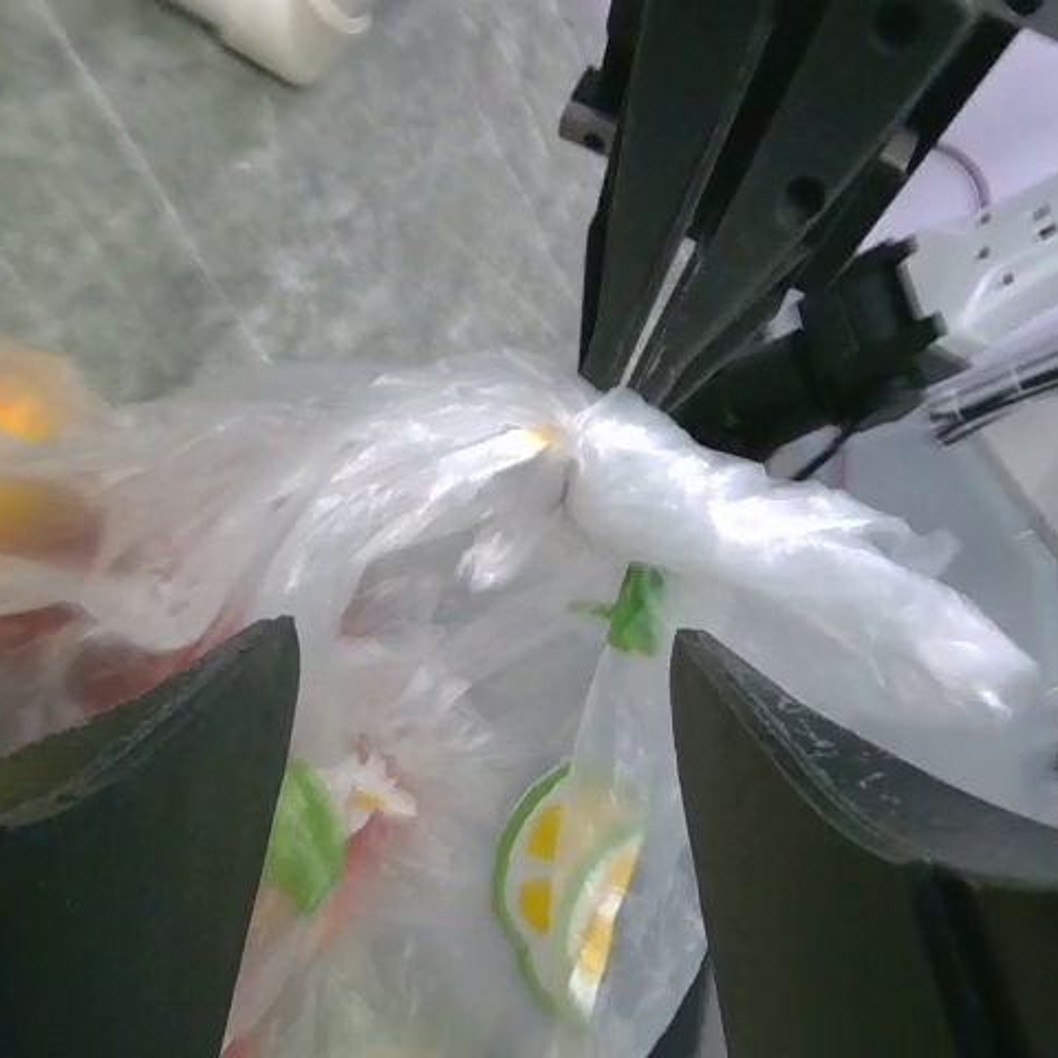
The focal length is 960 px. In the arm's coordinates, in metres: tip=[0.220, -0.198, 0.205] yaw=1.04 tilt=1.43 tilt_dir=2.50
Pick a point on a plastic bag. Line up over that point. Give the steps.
Plastic bag: at (488, 527)
Going straight down, the gripper lands at: (88, 832)
Gap right in the picture ≈ 0.017 m
Gap up in the picture ≈ 0.038 m
Picture right, in the arm's axes = (cos(yaw), sin(yaw)) = (cos(1.04), sin(1.04)) = (0.506, 0.862)
Picture up, in the arm's axes = (-sin(yaw), cos(yaw)) = (-0.862, 0.506)
Move = gap right · picture right + gap up · picture up = 0.017 · (0.506, 0.862) + 0.038 · (-0.862, 0.506) = (-0.024, 0.034) m
New position = tip + move = (0.220, -0.198) + (-0.024, 0.034) = (0.196, -0.164) m
Distance to move = √((-0.024)² + 0.034²) = 0.042 m
Already lined up (within 0.02 m)? 0.042 ≥ 0.02, so no
